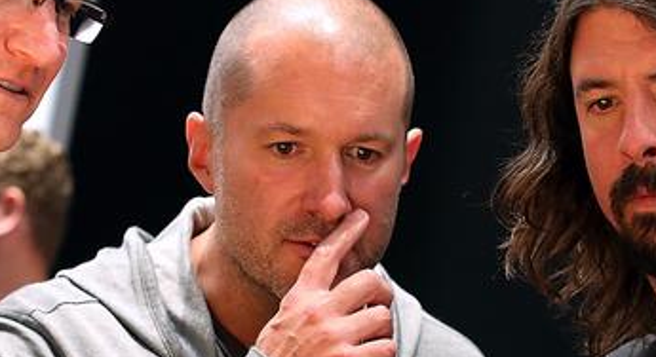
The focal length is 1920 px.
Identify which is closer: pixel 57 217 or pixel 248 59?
pixel 248 59

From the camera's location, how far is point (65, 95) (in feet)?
16.5

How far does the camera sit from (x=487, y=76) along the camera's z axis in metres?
4.87

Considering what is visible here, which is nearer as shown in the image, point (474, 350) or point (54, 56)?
point (54, 56)

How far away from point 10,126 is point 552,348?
262 centimetres

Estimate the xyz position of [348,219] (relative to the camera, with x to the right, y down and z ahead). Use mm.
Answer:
(27, 54, 2518)

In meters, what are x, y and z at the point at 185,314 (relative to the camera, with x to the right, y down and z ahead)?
(-0.19, 0.18, 2.52)

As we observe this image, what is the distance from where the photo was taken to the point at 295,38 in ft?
8.54

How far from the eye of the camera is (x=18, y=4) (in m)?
2.26

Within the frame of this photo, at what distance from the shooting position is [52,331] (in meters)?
2.46

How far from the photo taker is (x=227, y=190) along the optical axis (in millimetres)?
2590

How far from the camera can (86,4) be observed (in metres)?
2.37

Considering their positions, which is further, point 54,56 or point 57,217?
point 57,217

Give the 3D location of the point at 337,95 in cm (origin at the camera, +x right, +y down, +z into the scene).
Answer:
(1, -11, 256)

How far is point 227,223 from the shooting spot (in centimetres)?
258

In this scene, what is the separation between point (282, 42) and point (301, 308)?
42 cm

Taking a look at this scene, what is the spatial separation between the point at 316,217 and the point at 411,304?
27 centimetres

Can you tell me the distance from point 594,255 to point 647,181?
0.96 feet

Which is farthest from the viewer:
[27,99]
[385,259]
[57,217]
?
[385,259]

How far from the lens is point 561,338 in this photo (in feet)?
15.4

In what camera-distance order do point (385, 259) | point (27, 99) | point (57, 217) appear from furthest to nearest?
point (385, 259), point (57, 217), point (27, 99)

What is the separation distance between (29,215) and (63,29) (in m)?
1.83

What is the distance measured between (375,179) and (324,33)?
0.70 feet
